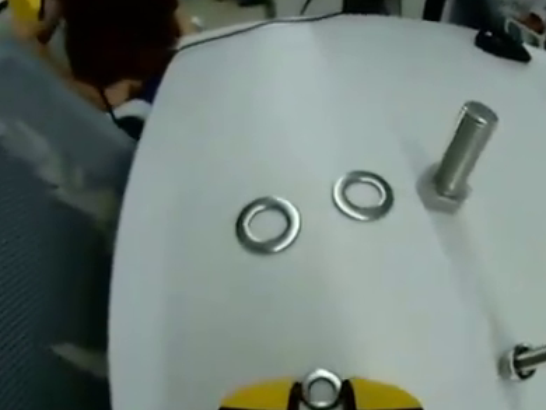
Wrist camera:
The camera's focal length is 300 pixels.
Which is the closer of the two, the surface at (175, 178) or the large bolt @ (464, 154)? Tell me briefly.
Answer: It looks like the large bolt @ (464, 154) is nearer.
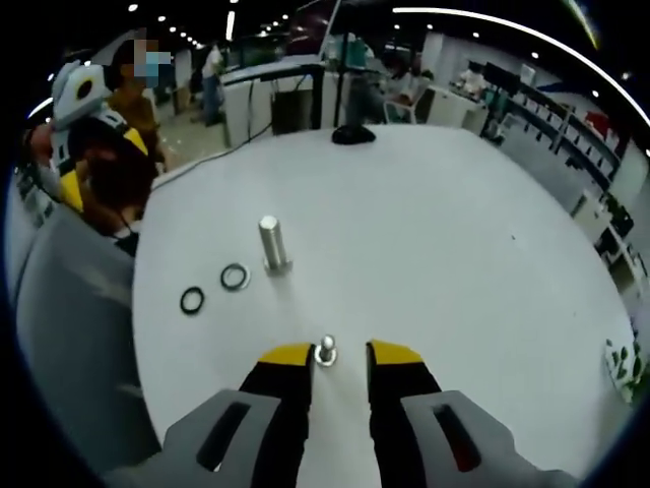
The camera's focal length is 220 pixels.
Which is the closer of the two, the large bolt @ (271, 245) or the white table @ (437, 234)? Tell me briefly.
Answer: It looks like the large bolt is nearer.
